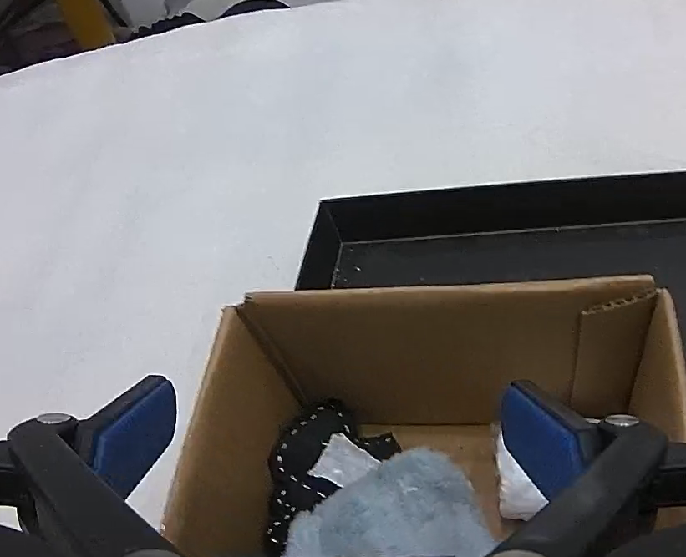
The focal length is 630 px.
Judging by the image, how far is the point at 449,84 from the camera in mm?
439

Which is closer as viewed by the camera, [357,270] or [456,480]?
[456,480]

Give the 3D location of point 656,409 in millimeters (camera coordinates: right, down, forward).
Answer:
(96, 42, 173)

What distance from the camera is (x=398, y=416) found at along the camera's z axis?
0.837ft

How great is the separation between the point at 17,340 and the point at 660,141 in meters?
0.44

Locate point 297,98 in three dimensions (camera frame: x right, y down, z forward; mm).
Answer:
(-36, -141, 476)

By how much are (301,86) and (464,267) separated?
243 millimetres

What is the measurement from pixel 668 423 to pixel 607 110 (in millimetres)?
283

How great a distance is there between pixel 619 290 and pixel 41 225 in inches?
16.94

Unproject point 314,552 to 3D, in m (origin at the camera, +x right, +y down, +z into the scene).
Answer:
(-0.008, 0.080, 0.170)

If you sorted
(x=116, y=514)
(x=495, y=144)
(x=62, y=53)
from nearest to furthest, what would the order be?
(x=116, y=514) → (x=495, y=144) → (x=62, y=53)

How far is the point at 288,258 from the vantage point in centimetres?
36.6

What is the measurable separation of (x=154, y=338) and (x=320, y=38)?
0.32 meters

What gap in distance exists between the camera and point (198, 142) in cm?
47.0

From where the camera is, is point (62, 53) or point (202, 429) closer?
point (202, 429)

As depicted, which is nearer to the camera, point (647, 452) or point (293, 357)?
point (647, 452)

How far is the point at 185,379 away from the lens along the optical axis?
0.33 meters

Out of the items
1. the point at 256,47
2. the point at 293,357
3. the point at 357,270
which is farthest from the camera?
the point at 256,47

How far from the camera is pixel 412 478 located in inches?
7.55

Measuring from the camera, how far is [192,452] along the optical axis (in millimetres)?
182

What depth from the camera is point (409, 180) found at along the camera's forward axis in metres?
0.38

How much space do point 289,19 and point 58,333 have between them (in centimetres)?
37.3

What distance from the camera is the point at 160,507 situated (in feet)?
0.91
